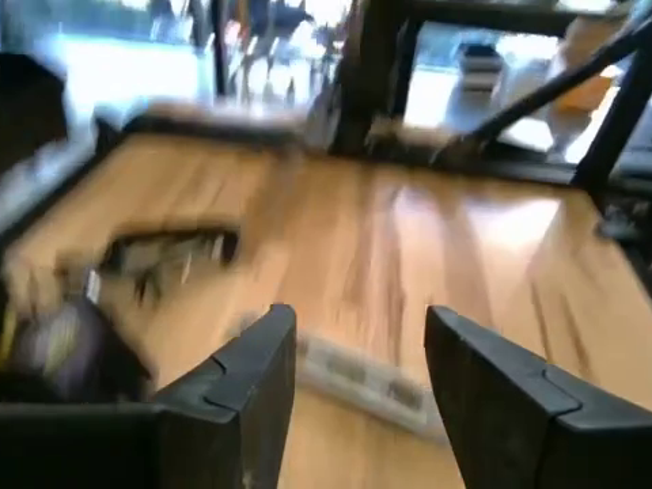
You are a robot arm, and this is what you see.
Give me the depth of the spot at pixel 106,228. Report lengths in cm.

Estimated at 52.7 cm.

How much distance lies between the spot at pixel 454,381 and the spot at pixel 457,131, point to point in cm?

Estimated: 67.5 cm.

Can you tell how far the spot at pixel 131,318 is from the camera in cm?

Around 42.2 cm.

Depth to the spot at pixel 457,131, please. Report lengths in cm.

Estimated at 70.3 cm.

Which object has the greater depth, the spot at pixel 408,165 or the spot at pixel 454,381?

The spot at pixel 408,165, I'd say.

